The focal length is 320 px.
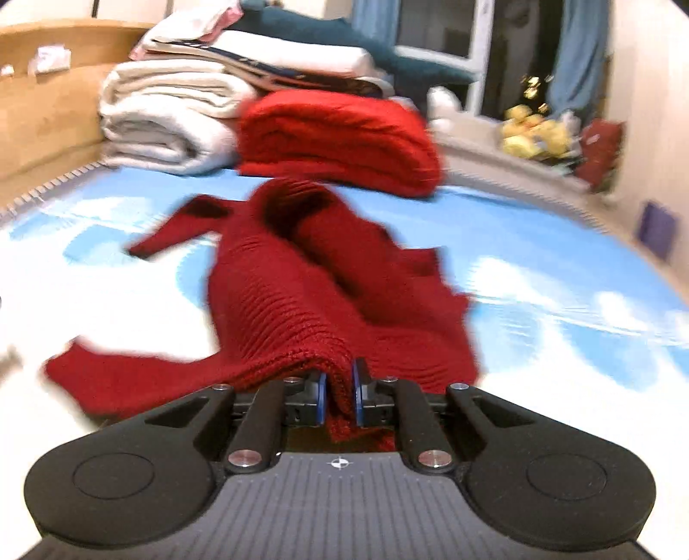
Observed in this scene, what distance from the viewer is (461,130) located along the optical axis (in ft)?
5.950

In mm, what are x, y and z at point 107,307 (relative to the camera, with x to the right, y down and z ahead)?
(-303, 24, 343)

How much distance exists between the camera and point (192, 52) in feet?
2.468

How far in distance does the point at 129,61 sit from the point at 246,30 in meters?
0.458

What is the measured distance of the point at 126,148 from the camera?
0.866m

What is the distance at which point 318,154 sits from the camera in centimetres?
82.5

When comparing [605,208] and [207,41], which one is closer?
[207,41]

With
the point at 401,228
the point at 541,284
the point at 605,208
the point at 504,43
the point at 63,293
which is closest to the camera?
the point at 63,293

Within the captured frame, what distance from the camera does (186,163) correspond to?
0.831 metres

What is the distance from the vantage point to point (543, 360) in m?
0.353

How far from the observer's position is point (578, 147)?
1.165 m

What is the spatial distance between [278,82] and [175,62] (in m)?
0.367

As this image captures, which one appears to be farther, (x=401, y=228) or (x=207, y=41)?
(x=207, y=41)

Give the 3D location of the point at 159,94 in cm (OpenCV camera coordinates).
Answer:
(-58.6, -62.8, 78.7)

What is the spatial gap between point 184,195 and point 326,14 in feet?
3.547

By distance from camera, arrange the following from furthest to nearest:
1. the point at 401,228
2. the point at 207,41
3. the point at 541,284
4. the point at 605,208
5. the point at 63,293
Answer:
the point at 605,208
the point at 207,41
the point at 401,228
the point at 541,284
the point at 63,293

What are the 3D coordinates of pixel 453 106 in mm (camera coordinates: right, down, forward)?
(500, -802, 1200)

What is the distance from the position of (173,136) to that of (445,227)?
82.6 cm

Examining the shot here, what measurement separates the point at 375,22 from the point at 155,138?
1.430 meters

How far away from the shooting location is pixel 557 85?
135.7 cm

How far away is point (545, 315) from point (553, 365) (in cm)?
12.2

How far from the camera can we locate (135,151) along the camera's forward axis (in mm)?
865

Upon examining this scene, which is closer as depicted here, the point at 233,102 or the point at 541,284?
the point at 541,284
